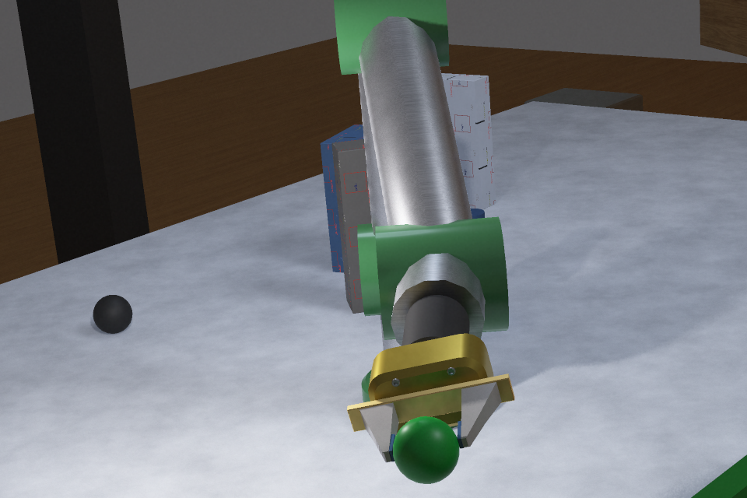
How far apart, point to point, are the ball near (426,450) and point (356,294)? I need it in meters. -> 0.77
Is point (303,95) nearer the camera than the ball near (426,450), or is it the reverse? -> ball near (426,450)
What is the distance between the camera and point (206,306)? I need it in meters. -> 1.60
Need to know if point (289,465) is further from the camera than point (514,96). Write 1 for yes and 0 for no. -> 0
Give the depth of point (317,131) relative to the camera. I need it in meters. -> 5.66
